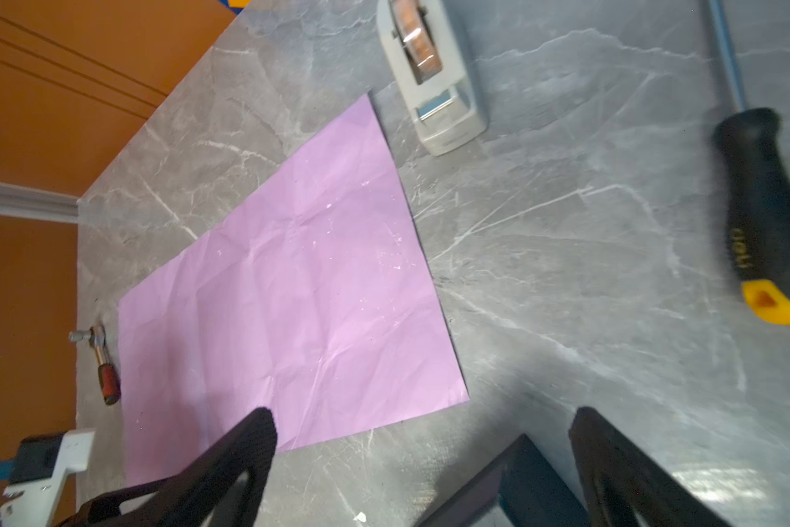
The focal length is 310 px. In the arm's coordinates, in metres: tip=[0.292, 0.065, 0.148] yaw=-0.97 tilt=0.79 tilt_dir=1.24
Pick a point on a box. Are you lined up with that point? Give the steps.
Box: at (528, 484)
Spot straight below the gripper: (520, 350)
Error right in the image ≈ 0.011 m
Error up in the image ≈ -0.057 m
Image right, in the arm's axes = (cos(yaw), sin(yaw)) = (cos(-0.97), sin(-0.97)) = (0.565, -0.825)
Image up, in the arm's axes = (-sin(yaw), cos(yaw)) = (0.825, 0.565)
Move = error right × image right + error up × image up = 0.011 × (0.565, -0.825) + (-0.057) × (0.825, 0.565) = (-0.041, -0.041) m
Goal = tip + move = (0.292, 0.065) + (-0.041, -0.041) = (0.251, 0.024) m
Length of the move = √((-0.041)² + (-0.041)²) = 0.058 m
Lined up (within 0.02 m)? 0.058 ≥ 0.02, so no
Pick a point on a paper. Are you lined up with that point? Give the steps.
Paper: at (287, 291)
Spot straight below the gripper: (520, 350)
Error right in the image ≈ -0.237 m
Error up in the image ≈ 0.040 m
Image right, in the arm's axes = (cos(yaw), sin(yaw)) = (cos(-0.97), sin(-0.97)) = (0.565, -0.825)
Image up, in the arm's axes = (-sin(yaw), cos(yaw)) = (0.825, 0.565)
Move = error right × image right + error up × image up = -0.237 × (0.565, -0.825) + 0.040 × (0.825, 0.565) = (-0.101, 0.218) m
Goal = tip + move = (0.292, 0.065) + (-0.101, 0.218) = (0.191, 0.283) m
Length of the move = √((-0.101)² + 0.218²) = 0.240 m
Lined up (within 0.02 m)? 0.240 ≥ 0.02, so no
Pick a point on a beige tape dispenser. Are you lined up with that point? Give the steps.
Beige tape dispenser: at (429, 78)
Spot straight below the gripper: (520, 350)
Error right in the image ≈ -0.048 m
Error up in the image ≈ 0.183 m
Image right, in the arm's axes = (cos(yaw), sin(yaw)) = (cos(-0.97), sin(-0.97)) = (0.565, -0.825)
Image up, in the arm's axes = (-sin(yaw), cos(yaw)) = (0.825, 0.565)
Move = error right × image right + error up × image up = -0.048 × (0.565, -0.825) + 0.183 × (0.825, 0.565) = (0.124, 0.143) m
Goal = tip + move = (0.292, 0.065) + (0.124, 0.143) = (0.416, 0.208) m
Length of the move = √(0.124² + 0.143²) = 0.189 m
Lined up (within 0.02 m)? 0.189 ≥ 0.02, so no
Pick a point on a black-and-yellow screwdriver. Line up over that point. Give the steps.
Black-and-yellow screwdriver: at (769, 220)
Spot straight below the gripper: (520, 350)
Error right in the image ≈ 0.121 m
Error up in the image ≈ 0.066 m
Image right, in the arm's axes = (cos(yaw), sin(yaw)) = (cos(-0.97), sin(-0.97)) = (0.565, -0.825)
Image up, in the arm's axes = (-sin(yaw), cos(yaw)) = (0.825, 0.565)
Move = error right × image right + error up × image up = 0.121 × (0.565, -0.825) + 0.066 × (0.825, 0.565) = (0.123, -0.063) m
Goal = tip + move = (0.292, 0.065) + (0.123, -0.063) = (0.415, 0.002) m
Length of the move = √(0.123² + (-0.063)²) = 0.138 m
Lined up before the move (within 0.02 m)? 0.138 ≥ 0.02, so no
